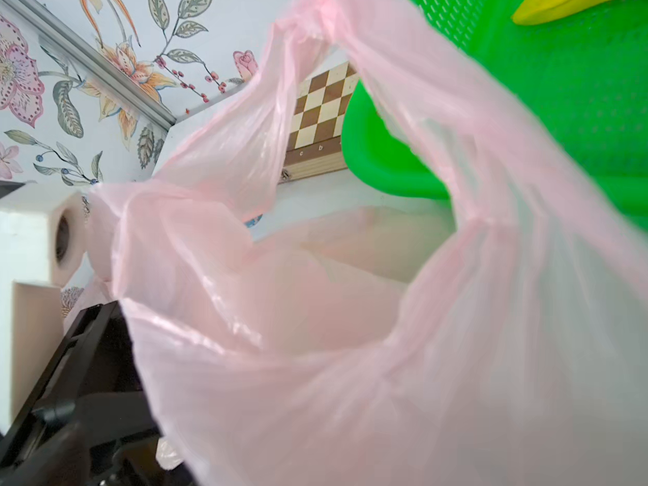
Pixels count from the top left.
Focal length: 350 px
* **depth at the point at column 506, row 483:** 0.159 m
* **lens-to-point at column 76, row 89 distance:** 0.616 m
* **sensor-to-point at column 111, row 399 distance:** 0.115 m
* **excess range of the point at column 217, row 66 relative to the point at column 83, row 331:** 0.483 m
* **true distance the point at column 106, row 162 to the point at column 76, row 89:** 0.144 m
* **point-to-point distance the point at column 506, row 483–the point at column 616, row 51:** 0.285 m
